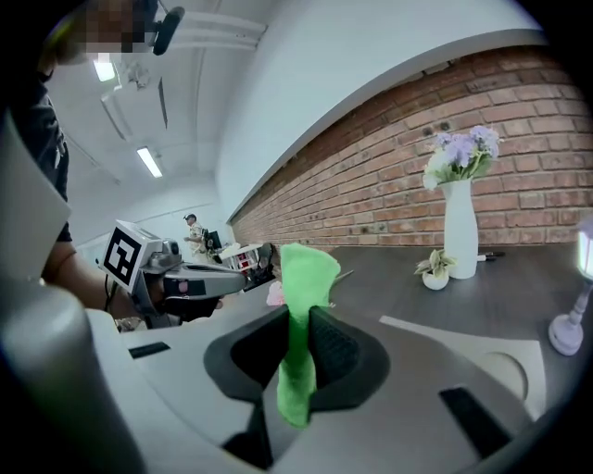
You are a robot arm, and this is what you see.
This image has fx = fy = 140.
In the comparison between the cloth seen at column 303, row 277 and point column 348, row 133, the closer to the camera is the cloth seen at column 303, row 277.
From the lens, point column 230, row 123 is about 1540 mm away.
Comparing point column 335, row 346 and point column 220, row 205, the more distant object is point column 220, row 205.
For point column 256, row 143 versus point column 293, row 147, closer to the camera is point column 293, row 147.
